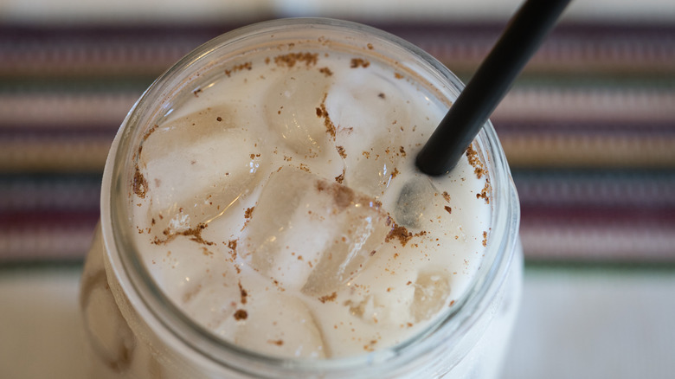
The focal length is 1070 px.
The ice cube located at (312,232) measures 2.7 cm across.
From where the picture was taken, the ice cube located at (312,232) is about 20.3 cm away.
